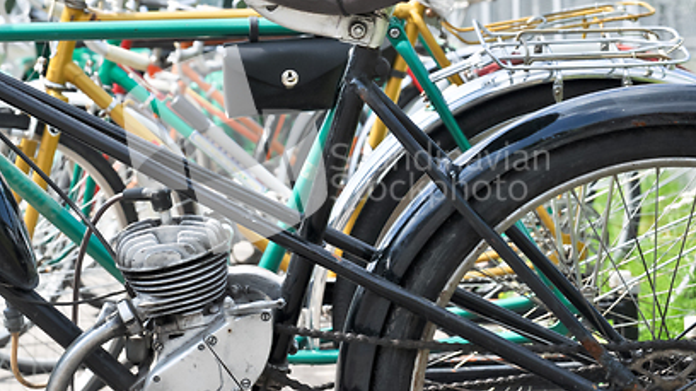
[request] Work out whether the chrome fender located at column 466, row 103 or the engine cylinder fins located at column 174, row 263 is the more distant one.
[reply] The chrome fender is further away.
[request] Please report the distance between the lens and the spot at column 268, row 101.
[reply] I'd say 4.6ft.
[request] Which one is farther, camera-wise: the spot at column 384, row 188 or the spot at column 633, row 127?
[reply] That's the spot at column 384, row 188.
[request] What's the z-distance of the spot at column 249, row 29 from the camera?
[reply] The depth is 5.2ft.
